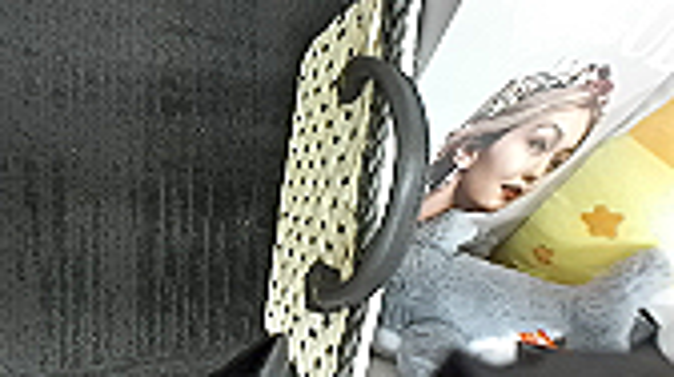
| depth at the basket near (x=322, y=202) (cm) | 25 |
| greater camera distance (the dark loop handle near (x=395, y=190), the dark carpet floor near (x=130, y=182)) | dark carpet floor |
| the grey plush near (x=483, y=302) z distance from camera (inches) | 10 |
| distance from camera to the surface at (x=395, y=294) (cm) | 26 |
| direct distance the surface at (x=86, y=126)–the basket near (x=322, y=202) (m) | 0.20 |
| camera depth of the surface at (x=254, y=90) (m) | 0.33 |
